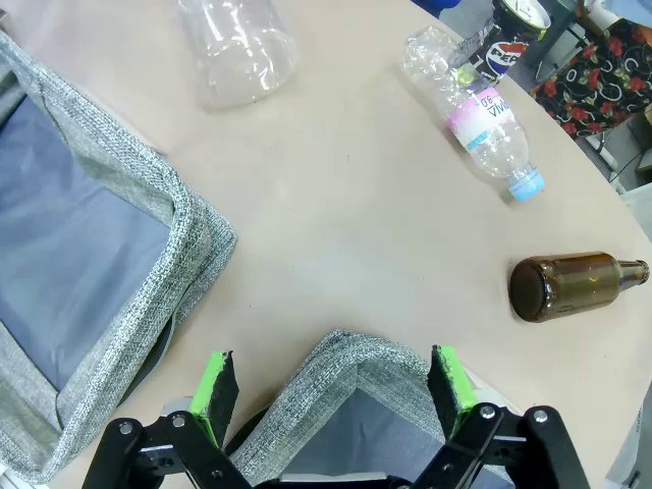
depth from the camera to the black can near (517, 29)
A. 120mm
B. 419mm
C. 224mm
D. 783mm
C
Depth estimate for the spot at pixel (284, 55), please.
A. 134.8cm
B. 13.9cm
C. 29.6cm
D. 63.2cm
C
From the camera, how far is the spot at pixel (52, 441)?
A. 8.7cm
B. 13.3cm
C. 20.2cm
C
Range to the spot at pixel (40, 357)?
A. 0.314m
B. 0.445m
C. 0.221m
C
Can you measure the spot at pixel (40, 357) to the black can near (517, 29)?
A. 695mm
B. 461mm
B
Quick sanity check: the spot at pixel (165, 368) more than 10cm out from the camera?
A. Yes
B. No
A
